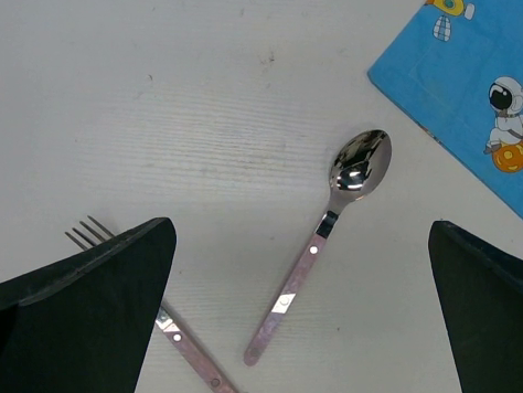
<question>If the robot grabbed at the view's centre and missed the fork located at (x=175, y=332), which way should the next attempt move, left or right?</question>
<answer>left</answer>
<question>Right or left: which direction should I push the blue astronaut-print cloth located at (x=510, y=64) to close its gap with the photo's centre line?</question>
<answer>left</answer>
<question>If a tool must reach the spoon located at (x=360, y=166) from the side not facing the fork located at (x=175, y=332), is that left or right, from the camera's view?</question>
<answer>right</answer>
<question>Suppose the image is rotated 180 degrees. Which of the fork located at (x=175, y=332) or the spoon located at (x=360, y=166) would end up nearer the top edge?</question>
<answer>the fork</answer>
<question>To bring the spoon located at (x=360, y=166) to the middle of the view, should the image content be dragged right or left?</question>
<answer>left</answer>
